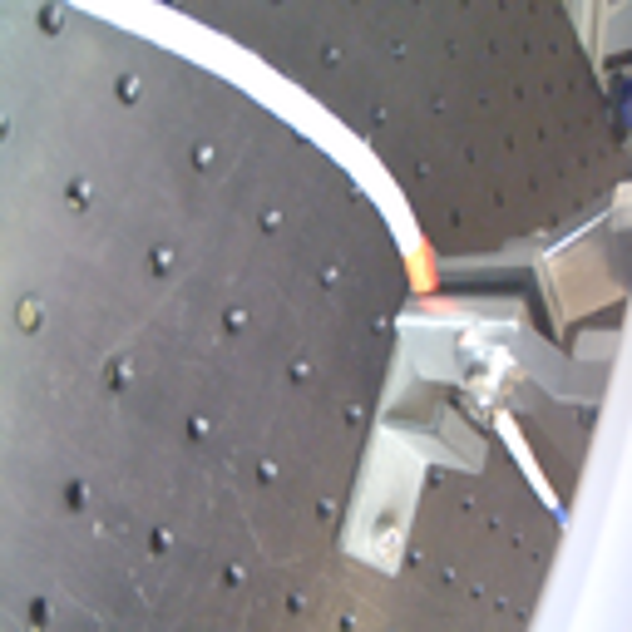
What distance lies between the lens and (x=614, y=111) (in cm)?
32.0

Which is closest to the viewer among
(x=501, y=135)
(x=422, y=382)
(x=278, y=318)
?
(x=278, y=318)

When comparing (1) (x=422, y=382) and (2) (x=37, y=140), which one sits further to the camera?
(1) (x=422, y=382)

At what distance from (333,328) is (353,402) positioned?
0.020 meters

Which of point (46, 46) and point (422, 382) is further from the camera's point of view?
point (422, 382)

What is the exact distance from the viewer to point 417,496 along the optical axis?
7.18 inches

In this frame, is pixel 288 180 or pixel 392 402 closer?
pixel 288 180

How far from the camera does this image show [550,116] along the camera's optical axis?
25.6 centimetres

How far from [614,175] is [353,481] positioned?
27.4 centimetres

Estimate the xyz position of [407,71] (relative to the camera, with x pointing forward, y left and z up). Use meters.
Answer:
(0.185, -0.036, 0.069)

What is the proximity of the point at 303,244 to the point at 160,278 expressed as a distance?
46 mm

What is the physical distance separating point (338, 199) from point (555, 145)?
0.163 meters

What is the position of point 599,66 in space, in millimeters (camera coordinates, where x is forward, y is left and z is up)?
(347, -224, 145)

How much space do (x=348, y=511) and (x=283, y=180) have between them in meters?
0.082

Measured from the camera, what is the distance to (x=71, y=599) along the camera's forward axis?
0.112m

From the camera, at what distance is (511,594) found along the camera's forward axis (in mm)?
231

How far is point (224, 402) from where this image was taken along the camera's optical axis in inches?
5.48

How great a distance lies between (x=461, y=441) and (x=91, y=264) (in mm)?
115

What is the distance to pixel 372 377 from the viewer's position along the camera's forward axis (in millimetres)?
172

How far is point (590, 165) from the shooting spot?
11.37 inches

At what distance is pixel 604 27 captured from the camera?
362 millimetres

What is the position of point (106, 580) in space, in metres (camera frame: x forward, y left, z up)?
(0.118, 0.052, -0.050)

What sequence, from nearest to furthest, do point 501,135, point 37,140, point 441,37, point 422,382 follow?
point 37,140
point 422,382
point 441,37
point 501,135
